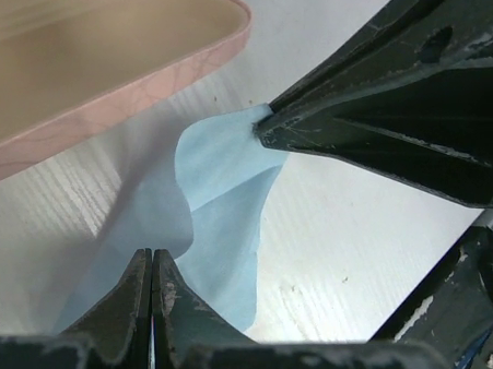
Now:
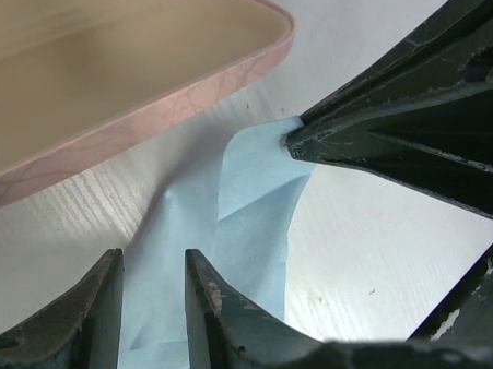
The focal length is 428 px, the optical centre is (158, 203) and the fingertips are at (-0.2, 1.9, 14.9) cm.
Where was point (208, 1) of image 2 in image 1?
out of view
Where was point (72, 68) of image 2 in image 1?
[35, 62]
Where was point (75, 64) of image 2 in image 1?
[39, 59]
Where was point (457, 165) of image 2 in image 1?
[421, 149]
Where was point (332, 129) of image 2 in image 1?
[300, 116]
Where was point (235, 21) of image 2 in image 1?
[195, 14]
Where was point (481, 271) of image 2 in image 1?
[454, 258]
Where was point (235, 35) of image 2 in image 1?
[194, 27]
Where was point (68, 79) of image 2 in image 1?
[31, 73]
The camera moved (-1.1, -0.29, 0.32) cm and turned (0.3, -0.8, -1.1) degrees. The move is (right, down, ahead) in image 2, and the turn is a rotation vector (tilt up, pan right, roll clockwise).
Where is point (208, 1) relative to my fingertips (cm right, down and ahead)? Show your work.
Same point in image 1: out of view, so can't triangulate
Depth by eye ≈ 16.6 cm
Right of the camera = (x - centre x) * depth / focal length = (208 - 158) * 16.6 / 428 = 1.9 cm
Down from the camera = (y - centre y) * depth / focal length = (1 - 203) * 16.6 / 428 = -7.8 cm
Offset = (right, down, depth) - fingertips = (1.9, -7.8, 16.6) - (-0.2, 1.9, 14.9) = (2.1, -9.7, 1.7) cm
If I closed now, would that point be between the fingertips? no
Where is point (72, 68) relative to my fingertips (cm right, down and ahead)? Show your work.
Same point in image 1: (35, 62)
Lens distortion: small
Corrected for the turn = (35, 62) rotated by (-0.3, 0.8, 1.1) degrees = (44, 63)
Parallax in x = 44 - 72 = -28 px
Pixels from centre = 44 - 158 = -114 px
Depth = (focal length * move right - pixels from centre * move ahead) / parallax = (428 * (-1.1) - (-114) * 0.32) / (-28) = (-470.8 - (-36.48)) / (-28) = -434.32 / (-28) = 15.5 cm
Right of the camera = (x - centre x) * depth / focal length = (72 - 158) * 15.5 / 428 = -3.1 cm
Down from the camera = (y - centre y) * depth / focal length = (68 - 203) * 15.5 / 428 = -4.9 cm
Offset = (right, down, depth) - fingertips = (-3.1, -4.9, 15.5) - (-0.2, 1.9, 14.9) = (-2.9, -6.8, 0.6) cm
If I closed now, would that point be between the fingertips? no
